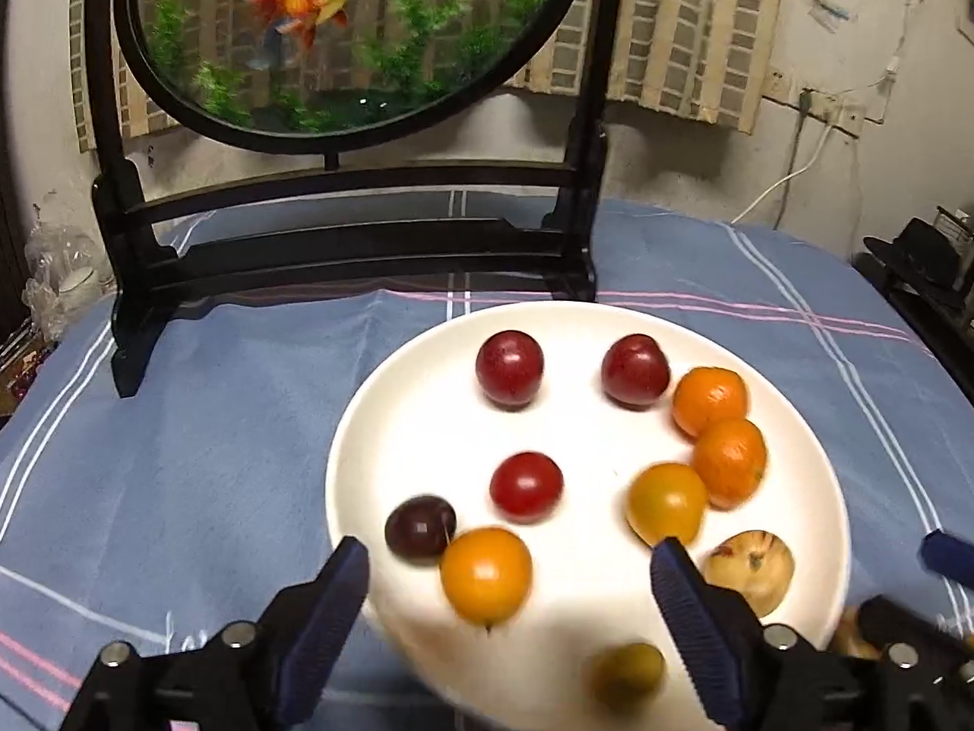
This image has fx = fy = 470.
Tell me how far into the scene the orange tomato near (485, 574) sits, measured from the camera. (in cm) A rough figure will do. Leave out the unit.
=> 16
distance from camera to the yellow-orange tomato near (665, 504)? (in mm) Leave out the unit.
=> 188
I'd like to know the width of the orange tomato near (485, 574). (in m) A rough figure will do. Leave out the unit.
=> 0.03
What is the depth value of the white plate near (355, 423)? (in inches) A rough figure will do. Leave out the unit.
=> 8
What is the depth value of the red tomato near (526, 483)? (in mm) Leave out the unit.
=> 197
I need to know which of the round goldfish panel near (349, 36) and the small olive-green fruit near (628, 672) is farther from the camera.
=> round goldfish panel
